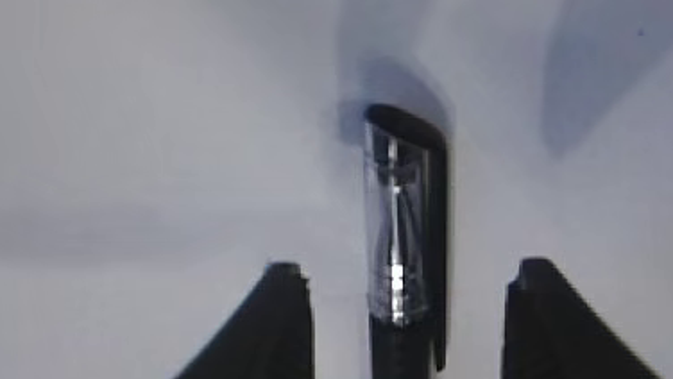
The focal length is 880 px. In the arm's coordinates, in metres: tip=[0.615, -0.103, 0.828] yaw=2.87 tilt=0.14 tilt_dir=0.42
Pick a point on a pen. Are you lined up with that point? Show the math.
Pen: pixel (407, 242)
Where the gripper would land: (414, 202)
Gap right in the picture ≈ -0.001 m
Gap up in the picture ≈ -0.008 m
Picture right, in the arm's axes = (cos(yaw), sin(yaw)) = (cos(2.87), sin(2.87)) = (-0.963, 0.268)
Picture up, in the arm's axes = (-sin(yaw), cos(yaw)) = (-0.268, -0.963)
Move = gap right * picture right + gap up * picture up = -0.001 * (-0.963, 0.268) + (-0.008) * (-0.268, -0.963) = (0.003, 0.007) m
Target = tip + move = (0.615, -0.103) + (0.003, 0.007) = (0.618, -0.096) m
Length of the move = sqrt(0.003^2 + 0.007^2) = 0.008 m
Lined up (within 0.02 m)? 0.008 < 0.02, so yes
